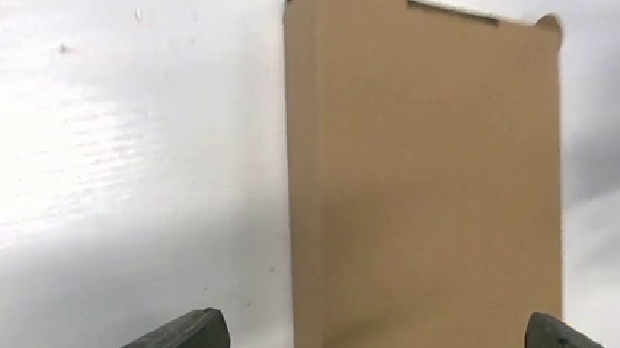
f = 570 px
How far to the side of the end effector does the box at (422, 107) lie? Use cm. Tell me briefly.
=> From here, 1.6 centimeters to the right.
Estimate how much forward motion is left before the fingertips draw level with the box at (422, 107). Use cm. Tell me briefly.
=> Around 11.5 centimeters forward.
